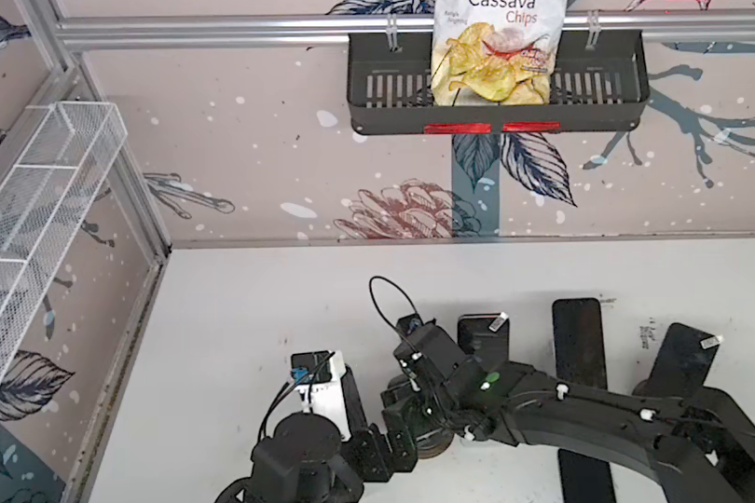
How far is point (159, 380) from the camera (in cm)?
107.3
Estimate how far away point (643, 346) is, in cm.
108.8
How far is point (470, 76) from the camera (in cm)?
89.4
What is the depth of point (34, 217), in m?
0.840
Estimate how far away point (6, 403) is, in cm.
86.7
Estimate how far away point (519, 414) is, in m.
0.659
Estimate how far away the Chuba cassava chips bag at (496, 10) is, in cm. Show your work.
Edge pixels: (431, 4), (561, 15)
Physical span ≈ 16.7 cm
Span in pixels = sqrt((561 - 431)^2 + (15 - 4)^2) = 130 px
Focal length ≈ 680 px
Distance from the camera = focal length * physical span / span in pixels = 680 * 16.7 / 130 = 87.4 cm
